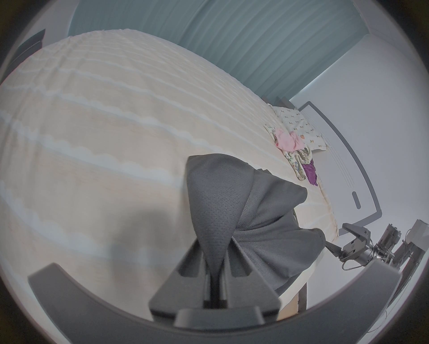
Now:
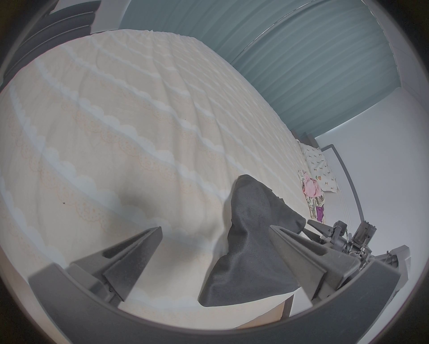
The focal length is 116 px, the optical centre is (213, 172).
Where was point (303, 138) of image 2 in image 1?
[276, 102]
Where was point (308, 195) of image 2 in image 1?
[285, 149]
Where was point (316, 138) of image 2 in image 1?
[290, 100]
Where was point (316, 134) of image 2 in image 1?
[290, 95]
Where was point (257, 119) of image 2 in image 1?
[179, 68]
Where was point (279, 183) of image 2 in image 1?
[202, 122]
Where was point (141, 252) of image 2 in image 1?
on the gripper
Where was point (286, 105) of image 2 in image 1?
[248, 71]
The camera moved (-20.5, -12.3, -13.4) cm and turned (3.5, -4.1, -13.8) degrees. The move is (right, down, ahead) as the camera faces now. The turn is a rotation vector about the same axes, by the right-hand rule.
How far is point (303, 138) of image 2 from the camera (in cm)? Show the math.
Same point in image 1: (276, 102)
Lens distortion: too large to triangulate
Depth by eye ~ 159.5 cm
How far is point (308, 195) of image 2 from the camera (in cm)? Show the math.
Same point in image 1: (285, 149)
Lens distortion: too large to triangulate
Depth by eye ~ 55.1 cm
